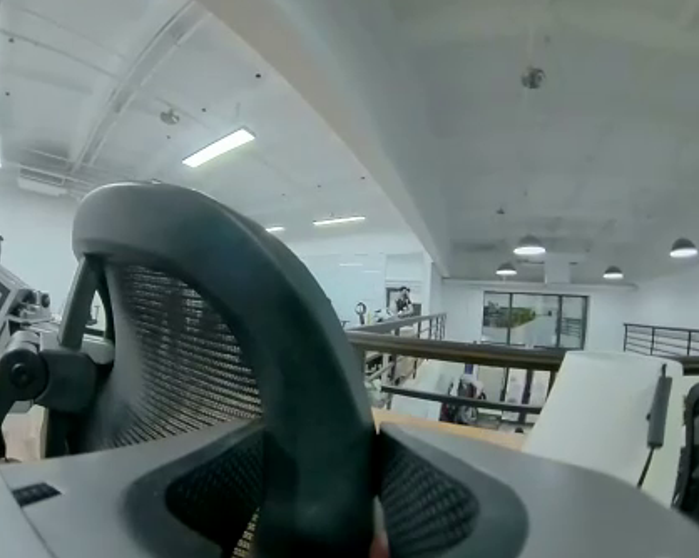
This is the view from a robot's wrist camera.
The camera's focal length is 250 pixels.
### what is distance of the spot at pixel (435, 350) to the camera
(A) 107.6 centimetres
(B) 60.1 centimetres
(A) 107.6 centimetres

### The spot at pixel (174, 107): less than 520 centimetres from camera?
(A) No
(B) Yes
(B) Yes

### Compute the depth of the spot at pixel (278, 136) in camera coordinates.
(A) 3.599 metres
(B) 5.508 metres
(A) 3.599 metres

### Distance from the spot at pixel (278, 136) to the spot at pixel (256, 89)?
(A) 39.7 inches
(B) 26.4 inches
(A) 39.7 inches

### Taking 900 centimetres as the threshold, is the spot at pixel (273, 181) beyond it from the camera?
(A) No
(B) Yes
(A) No

